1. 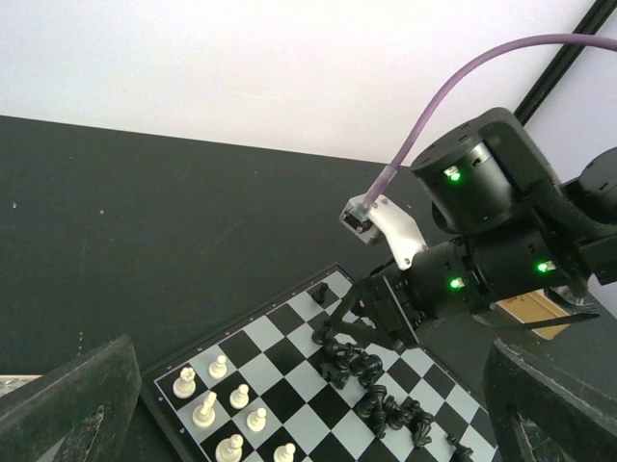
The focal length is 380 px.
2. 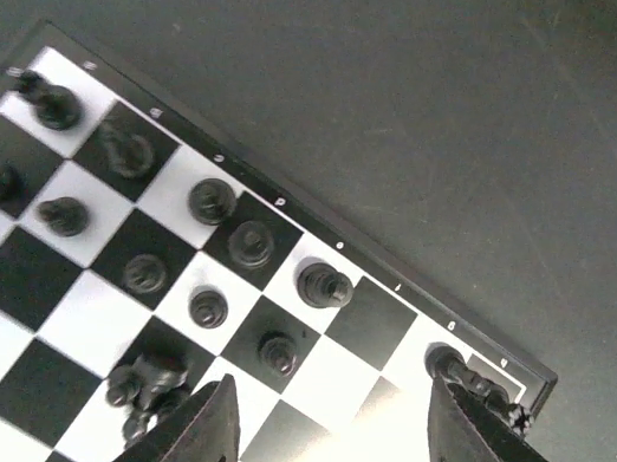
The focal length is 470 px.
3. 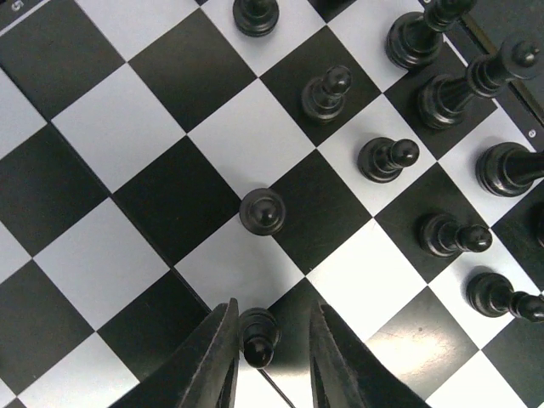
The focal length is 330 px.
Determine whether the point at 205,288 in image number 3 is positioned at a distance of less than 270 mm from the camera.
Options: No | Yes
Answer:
Yes
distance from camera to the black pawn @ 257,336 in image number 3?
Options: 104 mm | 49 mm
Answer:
104 mm
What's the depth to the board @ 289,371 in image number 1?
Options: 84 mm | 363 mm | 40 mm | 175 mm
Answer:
363 mm
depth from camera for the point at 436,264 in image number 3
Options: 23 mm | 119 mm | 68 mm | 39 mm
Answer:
119 mm
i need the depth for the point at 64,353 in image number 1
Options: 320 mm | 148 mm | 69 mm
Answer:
320 mm
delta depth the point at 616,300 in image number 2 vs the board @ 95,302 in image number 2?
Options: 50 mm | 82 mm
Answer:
50 mm
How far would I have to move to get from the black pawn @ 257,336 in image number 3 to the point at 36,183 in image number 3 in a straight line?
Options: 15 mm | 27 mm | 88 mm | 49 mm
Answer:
88 mm
